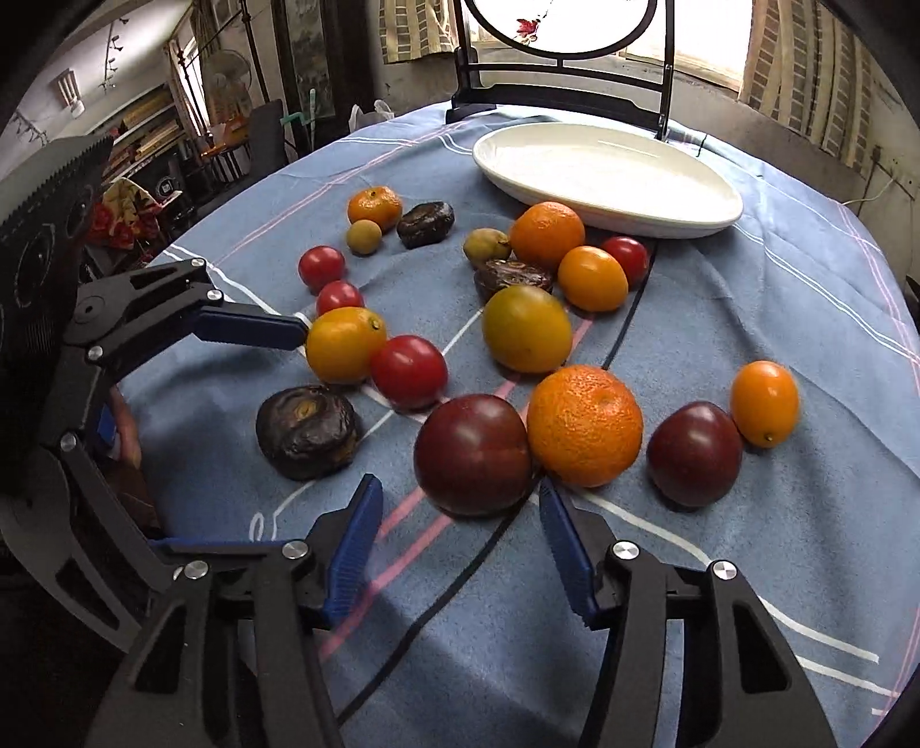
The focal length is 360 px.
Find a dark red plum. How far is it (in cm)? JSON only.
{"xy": [472, 452], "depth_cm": 10.6}
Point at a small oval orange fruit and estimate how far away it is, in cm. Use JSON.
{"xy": [765, 403], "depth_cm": 10.9}
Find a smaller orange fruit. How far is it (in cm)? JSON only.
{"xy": [592, 278], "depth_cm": 16.3}
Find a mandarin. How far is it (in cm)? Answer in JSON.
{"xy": [375, 208], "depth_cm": 23.1}
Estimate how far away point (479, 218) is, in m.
0.245
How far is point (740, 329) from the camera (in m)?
0.152
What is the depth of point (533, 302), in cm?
14.0
